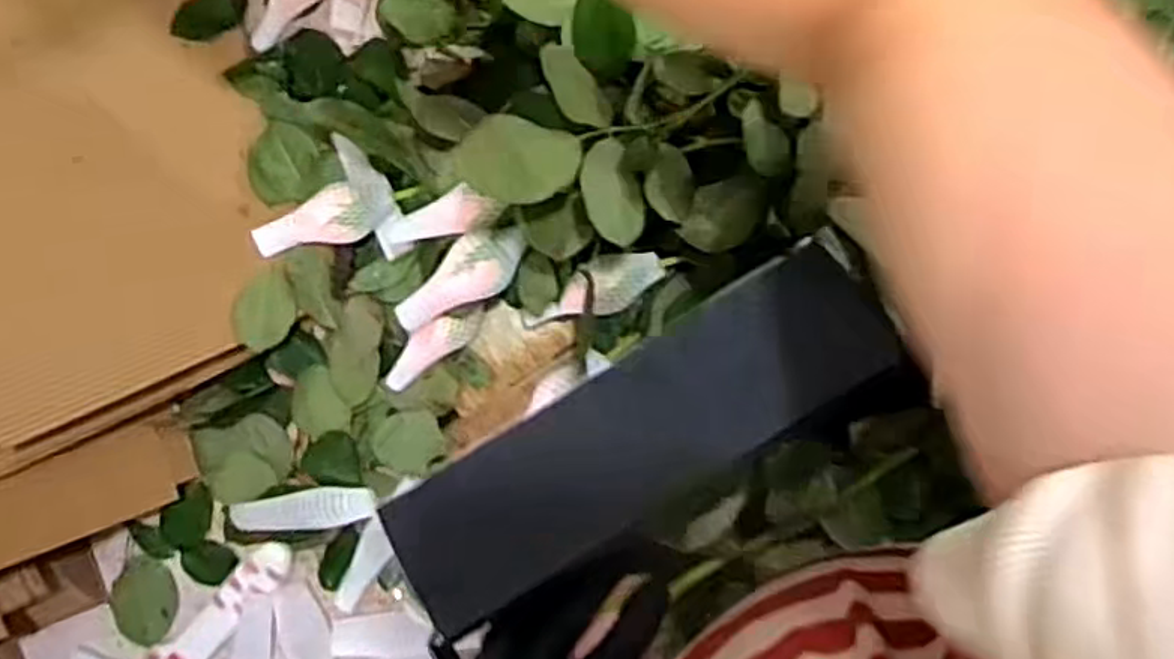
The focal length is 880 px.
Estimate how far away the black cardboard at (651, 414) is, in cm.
35.8
